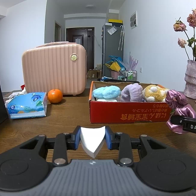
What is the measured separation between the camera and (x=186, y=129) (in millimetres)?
160

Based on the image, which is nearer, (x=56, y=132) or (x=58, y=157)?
(x=58, y=157)

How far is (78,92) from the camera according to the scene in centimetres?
50.4

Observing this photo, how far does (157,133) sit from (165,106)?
0.288ft

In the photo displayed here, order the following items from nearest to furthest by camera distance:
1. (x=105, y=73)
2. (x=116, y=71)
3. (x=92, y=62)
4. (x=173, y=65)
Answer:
(x=173, y=65), (x=116, y=71), (x=105, y=73), (x=92, y=62)

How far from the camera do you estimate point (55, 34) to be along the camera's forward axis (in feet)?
10.08

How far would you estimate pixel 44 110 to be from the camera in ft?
1.12

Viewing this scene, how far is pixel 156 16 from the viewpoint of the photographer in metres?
1.09

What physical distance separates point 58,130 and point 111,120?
0.493ft

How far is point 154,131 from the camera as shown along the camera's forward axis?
28.5 centimetres

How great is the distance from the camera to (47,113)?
0.36 metres

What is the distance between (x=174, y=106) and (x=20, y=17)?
3.46 m

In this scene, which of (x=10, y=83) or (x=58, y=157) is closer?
(x=58, y=157)

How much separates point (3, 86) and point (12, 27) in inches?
68.77

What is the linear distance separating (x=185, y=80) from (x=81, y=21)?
15.313 ft

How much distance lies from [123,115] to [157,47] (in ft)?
4.63

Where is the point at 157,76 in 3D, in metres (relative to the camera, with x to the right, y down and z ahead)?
(0.803, -0.295, 1.345)

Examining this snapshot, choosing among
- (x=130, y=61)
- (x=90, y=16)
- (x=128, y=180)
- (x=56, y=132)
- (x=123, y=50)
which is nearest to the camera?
(x=128, y=180)

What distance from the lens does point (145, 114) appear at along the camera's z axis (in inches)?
12.18

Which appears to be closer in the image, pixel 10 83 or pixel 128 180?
pixel 128 180

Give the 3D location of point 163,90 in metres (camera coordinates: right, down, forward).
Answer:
(0.212, -0.026, 0.324)

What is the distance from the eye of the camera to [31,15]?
187.9cm

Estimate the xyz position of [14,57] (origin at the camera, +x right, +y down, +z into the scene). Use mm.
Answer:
(-2165, -1082, 2239)
